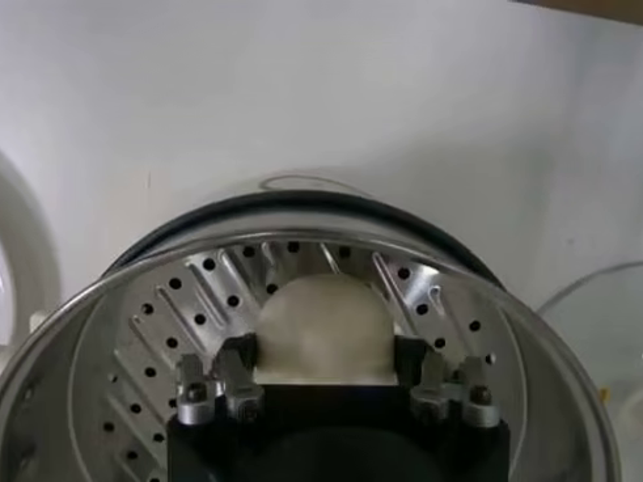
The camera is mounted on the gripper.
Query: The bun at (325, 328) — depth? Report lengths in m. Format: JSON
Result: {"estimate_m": 0.23}
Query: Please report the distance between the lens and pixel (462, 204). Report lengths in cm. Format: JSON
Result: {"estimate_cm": 40}
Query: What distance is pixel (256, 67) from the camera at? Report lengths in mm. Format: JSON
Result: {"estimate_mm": 348}
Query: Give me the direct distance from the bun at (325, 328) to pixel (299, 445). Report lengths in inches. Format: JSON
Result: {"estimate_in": 4}
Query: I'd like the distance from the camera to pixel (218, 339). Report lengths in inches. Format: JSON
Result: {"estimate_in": 10}
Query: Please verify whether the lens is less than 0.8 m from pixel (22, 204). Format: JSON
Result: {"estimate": true}
